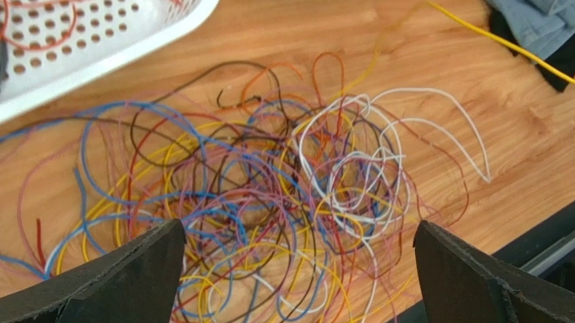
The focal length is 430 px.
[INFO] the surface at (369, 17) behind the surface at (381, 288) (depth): 83 millimeters.
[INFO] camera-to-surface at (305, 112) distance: 412 millimeters.
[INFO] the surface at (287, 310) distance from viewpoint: 355 millimeters.
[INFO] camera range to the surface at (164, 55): 372 millimeters.
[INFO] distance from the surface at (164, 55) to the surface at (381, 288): 284 millimeters.
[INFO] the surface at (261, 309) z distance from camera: 346 millimeters.
